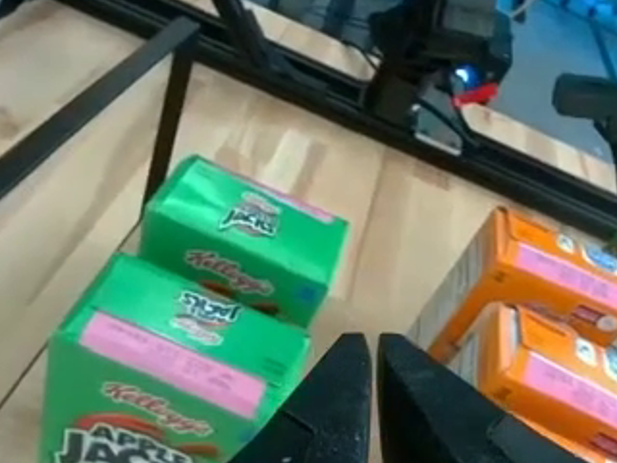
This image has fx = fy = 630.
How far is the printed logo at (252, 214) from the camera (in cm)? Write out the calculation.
Actual size ≈ 1.9 cm
Opposite edges: (229, 210), (279, 219)
Size in pixels = √((279 − 229)² + (219 − 210)²) = 51 px
Depth = focal length × actual size / size in pixels = 630 × 1.9 / 51 = 23.5 cm
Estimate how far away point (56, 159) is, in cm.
21.1
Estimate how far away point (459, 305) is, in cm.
30.8
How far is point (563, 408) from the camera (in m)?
0.231
